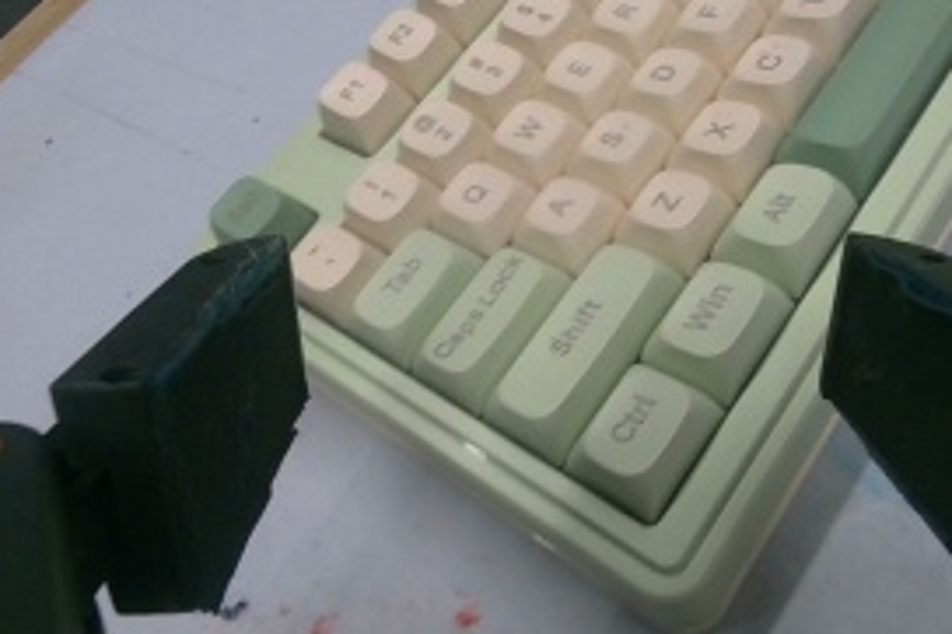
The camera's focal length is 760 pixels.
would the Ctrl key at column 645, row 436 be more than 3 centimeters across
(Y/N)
N

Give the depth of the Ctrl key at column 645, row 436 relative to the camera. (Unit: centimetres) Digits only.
12.0

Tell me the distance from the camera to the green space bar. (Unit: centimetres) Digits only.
13.6

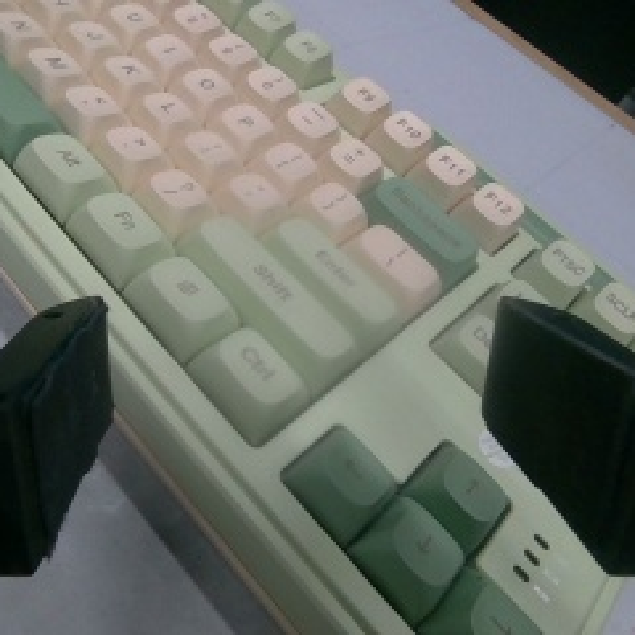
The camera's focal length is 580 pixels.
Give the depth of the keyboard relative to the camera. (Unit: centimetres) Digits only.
15.0

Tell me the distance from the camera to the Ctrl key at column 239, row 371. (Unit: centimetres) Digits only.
12.1

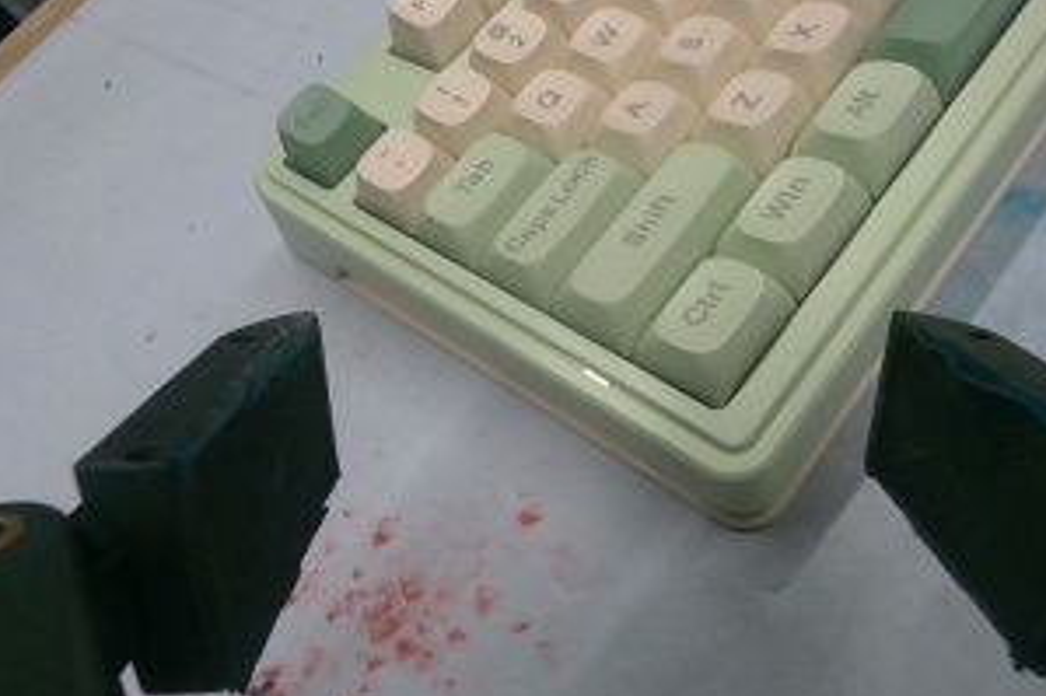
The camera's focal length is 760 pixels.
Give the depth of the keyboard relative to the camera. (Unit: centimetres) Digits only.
14.2

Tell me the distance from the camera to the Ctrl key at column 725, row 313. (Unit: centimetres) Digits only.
12.0

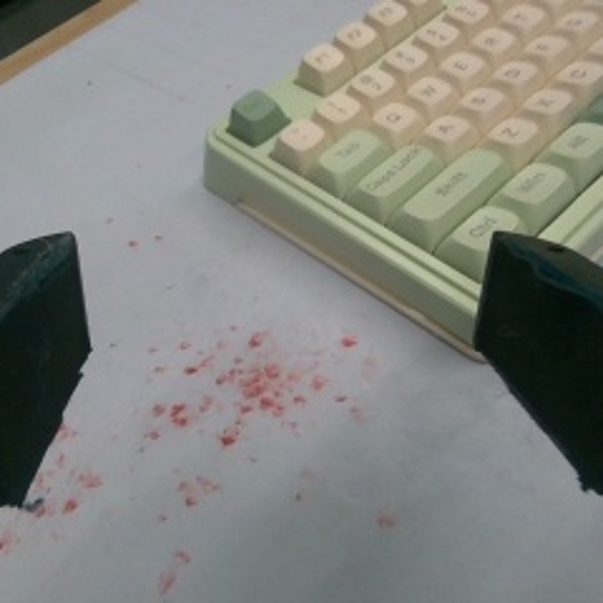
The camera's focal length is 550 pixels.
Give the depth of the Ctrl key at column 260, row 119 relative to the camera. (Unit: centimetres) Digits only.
20.8

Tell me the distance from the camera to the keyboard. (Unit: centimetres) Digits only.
18.8

